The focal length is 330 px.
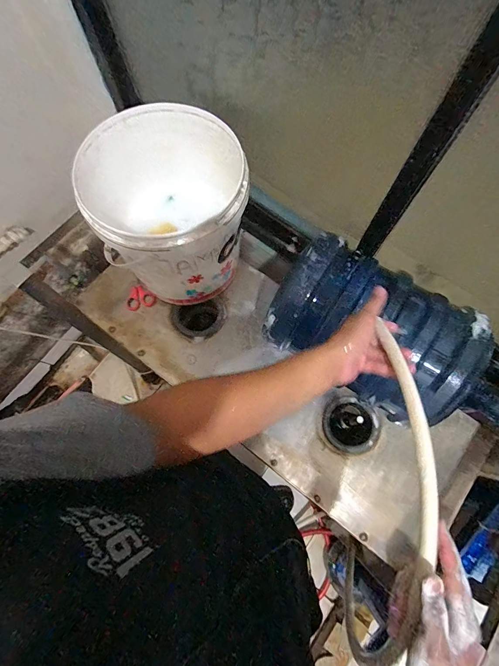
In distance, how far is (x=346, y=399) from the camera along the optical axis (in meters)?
0.76

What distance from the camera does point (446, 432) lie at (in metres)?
0.74

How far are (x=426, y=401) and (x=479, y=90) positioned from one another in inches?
16.55

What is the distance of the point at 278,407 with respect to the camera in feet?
1.35

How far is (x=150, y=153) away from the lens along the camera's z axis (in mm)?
708

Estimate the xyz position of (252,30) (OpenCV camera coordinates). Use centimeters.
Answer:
(0.5, -42.8, 46.9)

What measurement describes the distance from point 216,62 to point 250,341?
547mm

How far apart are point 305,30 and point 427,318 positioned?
0.44m

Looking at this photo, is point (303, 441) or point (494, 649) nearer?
point (494, 649)

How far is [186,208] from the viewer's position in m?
0.85

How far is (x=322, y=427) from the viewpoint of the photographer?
0.74 m

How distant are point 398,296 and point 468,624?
0.42 m

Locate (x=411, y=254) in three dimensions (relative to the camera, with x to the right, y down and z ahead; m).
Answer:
(0.531, -0.256, 1.082)

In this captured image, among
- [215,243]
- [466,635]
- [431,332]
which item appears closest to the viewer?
[466,635]

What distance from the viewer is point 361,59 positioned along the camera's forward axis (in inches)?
16.35

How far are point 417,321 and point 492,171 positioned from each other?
0.68 meters

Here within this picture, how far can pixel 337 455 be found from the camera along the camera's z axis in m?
0.72

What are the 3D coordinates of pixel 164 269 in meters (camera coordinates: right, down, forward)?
(-0.167, -0.124, 0.648)

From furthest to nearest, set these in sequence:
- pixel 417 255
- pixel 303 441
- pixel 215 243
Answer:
pixel 417 255
pixel 303 441
pixel 215 243

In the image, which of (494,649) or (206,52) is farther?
(206,52)

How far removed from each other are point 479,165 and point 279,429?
902 mm

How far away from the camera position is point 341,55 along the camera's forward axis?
1.395 ft
